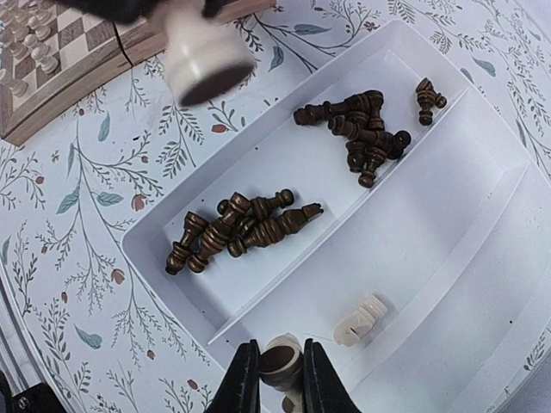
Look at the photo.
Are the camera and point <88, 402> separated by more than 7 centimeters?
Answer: Yes.
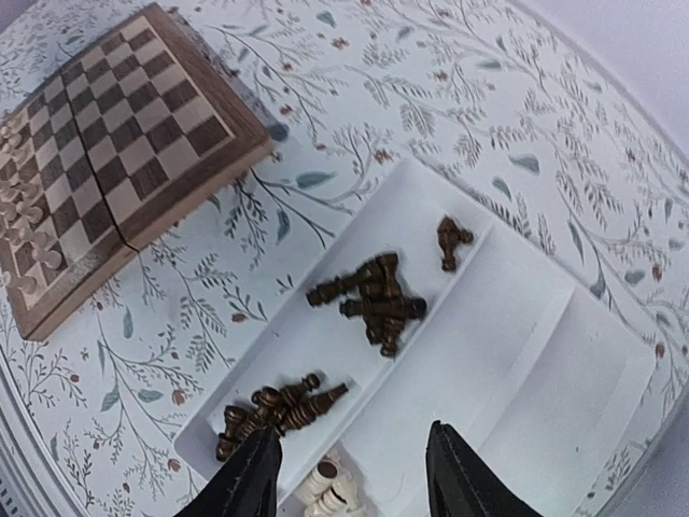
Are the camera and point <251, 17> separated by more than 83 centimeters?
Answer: No.
